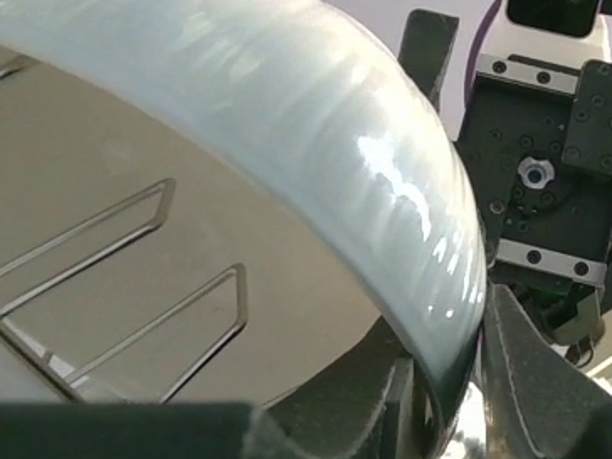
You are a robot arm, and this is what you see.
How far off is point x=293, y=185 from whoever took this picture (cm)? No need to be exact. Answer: 10
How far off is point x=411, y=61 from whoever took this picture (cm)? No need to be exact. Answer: 30
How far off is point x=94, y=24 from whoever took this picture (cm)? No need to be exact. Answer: 10
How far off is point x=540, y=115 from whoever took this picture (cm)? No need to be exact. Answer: 31
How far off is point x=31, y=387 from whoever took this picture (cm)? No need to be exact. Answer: 12
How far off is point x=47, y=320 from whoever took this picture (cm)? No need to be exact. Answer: 18
